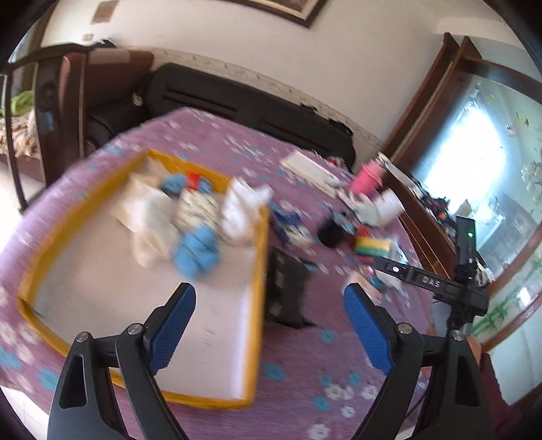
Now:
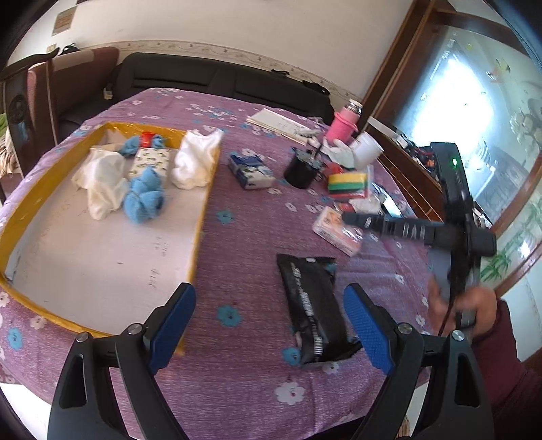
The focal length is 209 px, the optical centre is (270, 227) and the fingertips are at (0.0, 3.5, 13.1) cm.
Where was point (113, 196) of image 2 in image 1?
[163, 246]
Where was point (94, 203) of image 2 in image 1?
[141, 249]
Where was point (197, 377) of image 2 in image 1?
[250, 423]
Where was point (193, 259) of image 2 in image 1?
[249, 324]
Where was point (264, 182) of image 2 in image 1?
[302, 243]
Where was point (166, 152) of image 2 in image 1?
[215, 201]
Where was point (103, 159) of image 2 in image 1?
[150, 199]
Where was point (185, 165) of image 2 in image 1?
[235, 220]
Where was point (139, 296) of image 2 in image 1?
[195, 355]
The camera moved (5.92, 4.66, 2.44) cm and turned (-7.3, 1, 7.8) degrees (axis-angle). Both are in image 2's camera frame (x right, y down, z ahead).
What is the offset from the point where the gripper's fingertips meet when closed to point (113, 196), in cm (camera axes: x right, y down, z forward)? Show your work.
Match in image 1: (163, 246)
Lens distortion: too large to triangulate
Depth ~ 18.5 cm
Right of the camera ~ -17.7 cm
Down from the camera ~ -3.5 cm
Offset = (right, down, depth) - fingertips = (-17.7, -3.5, 18.5) - (0.0, 3.5, 13.1) = (-17.7, -7.0, 5.4) cm
Would closing now pinch that exact spot? no
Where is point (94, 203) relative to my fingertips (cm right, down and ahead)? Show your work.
Match in image 1: (141, 249)
Lens distortion: too large to triangulate
Depth ~ 17.2 cm
Right of the camera ~ -19.8 cm
Down from the camera ~ -2.7 cm
Offset = (right, down, depth) - fingertips = (-19.8, -2.7, 17.2) - (0.0, 3.5, 13.1) = (-19.8, -6.2, 4.1) cm
Would closing now pinch that exact spot? no
